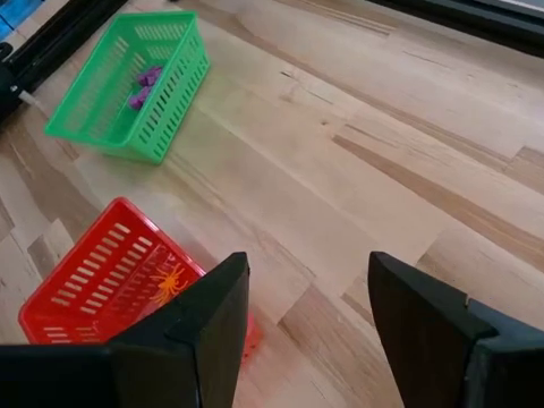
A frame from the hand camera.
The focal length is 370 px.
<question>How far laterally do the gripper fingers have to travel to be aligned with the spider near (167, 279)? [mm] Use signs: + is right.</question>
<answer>-100</answer>
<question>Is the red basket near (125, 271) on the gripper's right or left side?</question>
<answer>left</answer>
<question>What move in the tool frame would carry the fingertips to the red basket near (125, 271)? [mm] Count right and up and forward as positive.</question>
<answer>-138, -102, 166</answer>
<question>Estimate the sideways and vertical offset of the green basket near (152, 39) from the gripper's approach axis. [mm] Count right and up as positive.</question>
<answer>-144, 83</answer>
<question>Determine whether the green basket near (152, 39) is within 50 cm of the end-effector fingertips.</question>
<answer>Yes.</answer>
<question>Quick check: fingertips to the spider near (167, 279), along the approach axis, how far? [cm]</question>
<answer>15.6</answer>
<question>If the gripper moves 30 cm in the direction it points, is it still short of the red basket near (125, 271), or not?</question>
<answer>No.</answer>
